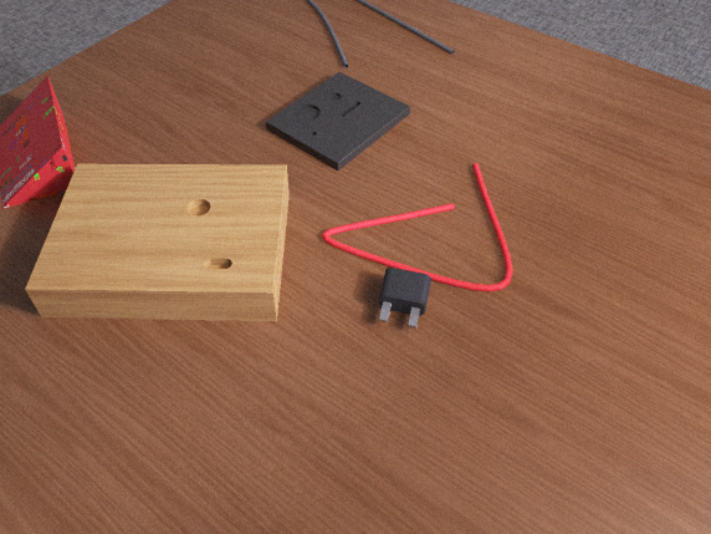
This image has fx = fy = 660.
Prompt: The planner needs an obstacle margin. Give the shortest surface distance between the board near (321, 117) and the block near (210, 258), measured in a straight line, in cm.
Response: 5.3

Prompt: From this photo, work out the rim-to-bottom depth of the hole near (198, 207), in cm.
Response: 0.8

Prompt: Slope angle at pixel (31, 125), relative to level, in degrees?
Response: 36

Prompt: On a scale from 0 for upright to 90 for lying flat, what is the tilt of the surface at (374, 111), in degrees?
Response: 90

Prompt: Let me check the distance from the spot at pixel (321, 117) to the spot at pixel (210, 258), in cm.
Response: 22.3

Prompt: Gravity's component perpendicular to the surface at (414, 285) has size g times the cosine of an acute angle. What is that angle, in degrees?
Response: 0

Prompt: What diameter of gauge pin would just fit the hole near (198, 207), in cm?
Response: 2.0

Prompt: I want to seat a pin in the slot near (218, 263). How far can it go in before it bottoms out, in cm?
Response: 0.8

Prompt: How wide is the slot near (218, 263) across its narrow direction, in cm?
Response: 1.0

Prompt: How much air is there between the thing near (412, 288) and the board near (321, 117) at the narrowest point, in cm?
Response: 13.7

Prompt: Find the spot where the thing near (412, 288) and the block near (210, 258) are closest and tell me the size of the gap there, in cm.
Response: 7.9

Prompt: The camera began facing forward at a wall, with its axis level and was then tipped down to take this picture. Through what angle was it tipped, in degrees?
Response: 51

